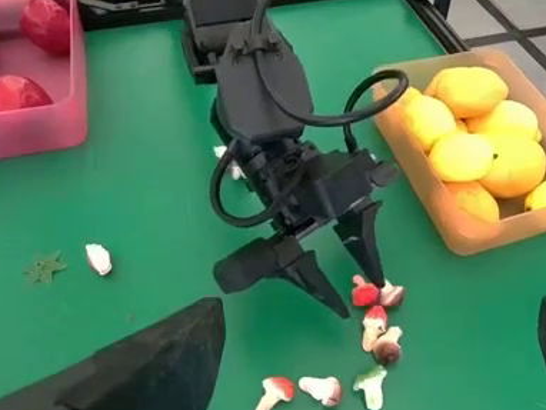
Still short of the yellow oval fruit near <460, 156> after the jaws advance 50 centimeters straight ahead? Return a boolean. false
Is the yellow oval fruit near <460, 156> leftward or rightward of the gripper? right
